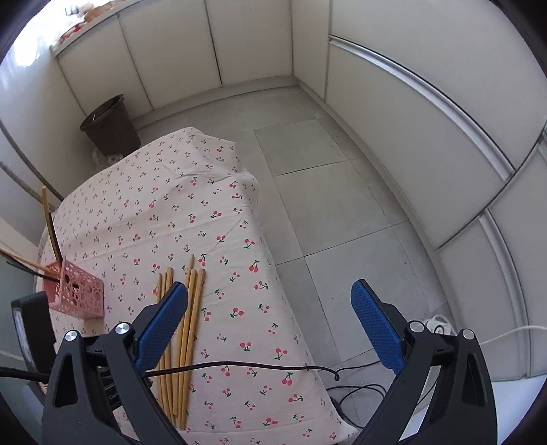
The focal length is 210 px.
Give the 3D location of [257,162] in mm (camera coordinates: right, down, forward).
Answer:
(-45, -233, 742)

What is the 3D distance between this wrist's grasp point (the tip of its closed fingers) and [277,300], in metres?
0.139

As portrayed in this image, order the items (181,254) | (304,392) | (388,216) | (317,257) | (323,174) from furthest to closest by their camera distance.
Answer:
(323,174), (388,216), (317,257), (181,254), (304,392)

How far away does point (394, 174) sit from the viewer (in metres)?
0.543

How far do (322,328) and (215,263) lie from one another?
1.093 feet

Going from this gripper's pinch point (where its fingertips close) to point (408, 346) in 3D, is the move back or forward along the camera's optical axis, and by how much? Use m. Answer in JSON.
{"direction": "back", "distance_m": 0.072}

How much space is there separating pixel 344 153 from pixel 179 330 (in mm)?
770

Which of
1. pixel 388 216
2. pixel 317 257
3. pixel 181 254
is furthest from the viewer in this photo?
pixel 388 216

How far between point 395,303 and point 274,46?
1216mm

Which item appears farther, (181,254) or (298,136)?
(298,136)

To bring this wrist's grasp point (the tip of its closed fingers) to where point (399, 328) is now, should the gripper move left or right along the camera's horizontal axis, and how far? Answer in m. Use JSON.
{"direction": "right", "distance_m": 0.051}

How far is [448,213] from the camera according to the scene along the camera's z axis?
1.199 ft

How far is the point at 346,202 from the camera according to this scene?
629 millimetres

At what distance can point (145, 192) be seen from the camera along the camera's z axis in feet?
1.157

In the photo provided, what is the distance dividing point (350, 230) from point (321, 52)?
713 millimetres

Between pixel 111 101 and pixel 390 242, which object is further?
pixel 111 101

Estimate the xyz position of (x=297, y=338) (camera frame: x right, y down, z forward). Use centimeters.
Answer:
(3.4, 14.0, 23.5)

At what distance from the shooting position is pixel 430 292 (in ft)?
1.513

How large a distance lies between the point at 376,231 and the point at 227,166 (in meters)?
0.455

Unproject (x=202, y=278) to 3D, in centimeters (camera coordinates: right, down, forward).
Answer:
(-9.1, 7.0, 26.9)

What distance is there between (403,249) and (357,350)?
0.320 m

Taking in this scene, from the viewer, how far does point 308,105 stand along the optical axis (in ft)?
3.061

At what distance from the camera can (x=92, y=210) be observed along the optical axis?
1.144ft

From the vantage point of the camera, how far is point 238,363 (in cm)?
21.5

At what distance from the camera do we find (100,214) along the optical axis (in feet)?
1.115

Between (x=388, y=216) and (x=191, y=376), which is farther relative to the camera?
(x=388, y=216)

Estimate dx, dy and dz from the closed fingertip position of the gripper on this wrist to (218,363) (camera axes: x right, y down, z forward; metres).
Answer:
(-0.064, 0.133, 0.086)
